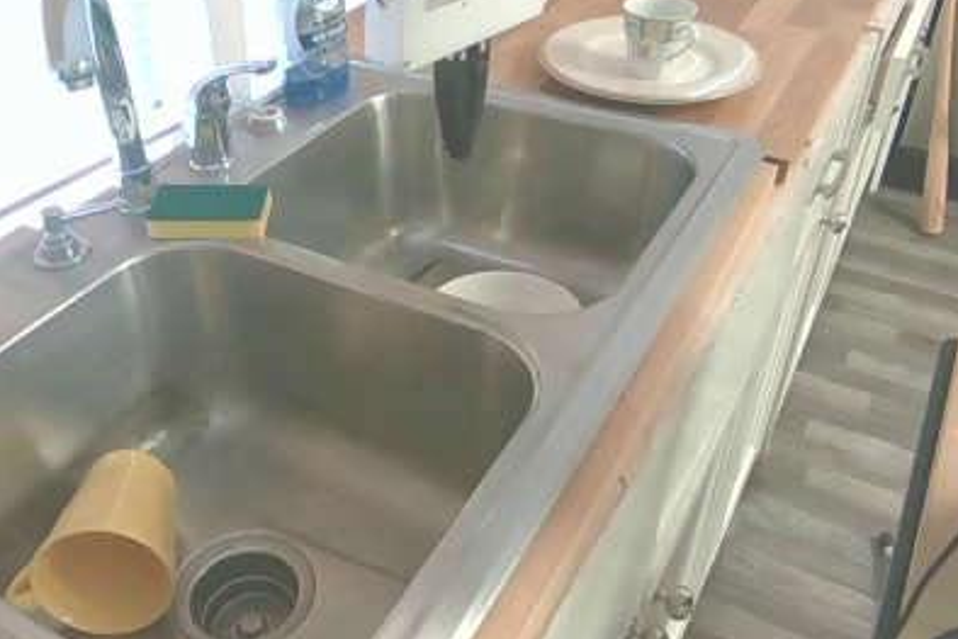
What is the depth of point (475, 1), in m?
0.725
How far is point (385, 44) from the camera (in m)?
0.677
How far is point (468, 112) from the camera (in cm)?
77.3
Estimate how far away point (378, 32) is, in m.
0.678
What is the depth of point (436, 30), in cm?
69.7
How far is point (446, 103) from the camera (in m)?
0.772
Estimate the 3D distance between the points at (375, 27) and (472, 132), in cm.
14.7
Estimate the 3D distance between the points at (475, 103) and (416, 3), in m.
0.130
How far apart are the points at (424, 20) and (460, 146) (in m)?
0.136
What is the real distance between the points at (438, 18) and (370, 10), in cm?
5.2
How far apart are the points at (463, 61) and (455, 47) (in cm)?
2.3
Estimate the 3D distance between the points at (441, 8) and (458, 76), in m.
0.068
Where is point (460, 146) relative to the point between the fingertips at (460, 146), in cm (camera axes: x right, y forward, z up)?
-0.1, -1.2, -0.1
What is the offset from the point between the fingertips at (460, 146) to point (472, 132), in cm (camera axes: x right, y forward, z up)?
0.9, -1.3, 1.0
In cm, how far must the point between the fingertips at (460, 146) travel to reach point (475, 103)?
4.1
